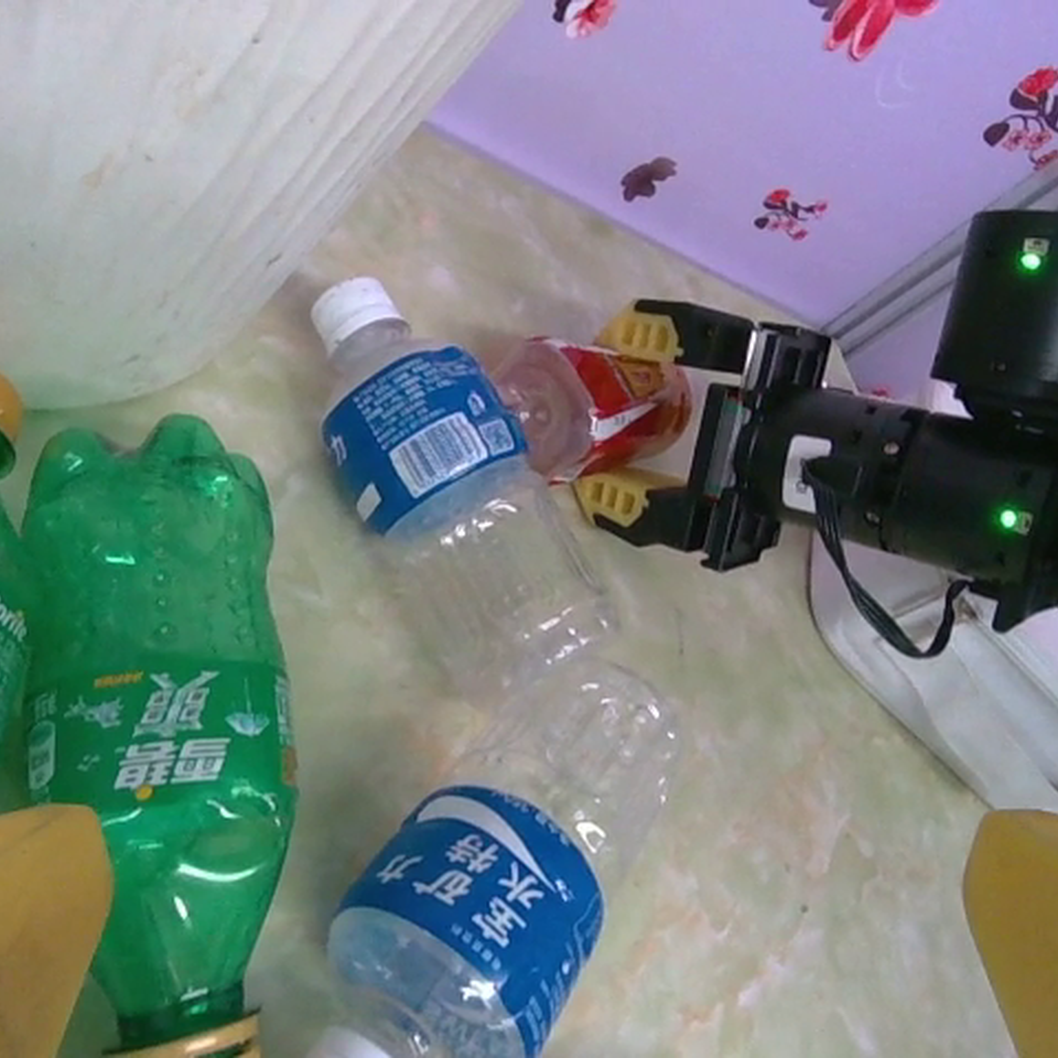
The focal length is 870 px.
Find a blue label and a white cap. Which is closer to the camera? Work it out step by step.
Blue label: pixel (483, 871), depth ≈ 21.6 cm
White cap: pixel (355, 303), depth ≈ 31.4 cm
Comparison: 21.6 < 31.4
Closer to the camera: blue label
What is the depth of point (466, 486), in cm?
28.6
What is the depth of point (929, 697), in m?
0.491
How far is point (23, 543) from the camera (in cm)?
20.7
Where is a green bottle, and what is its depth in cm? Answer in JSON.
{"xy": [159, 688], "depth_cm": 18.8}
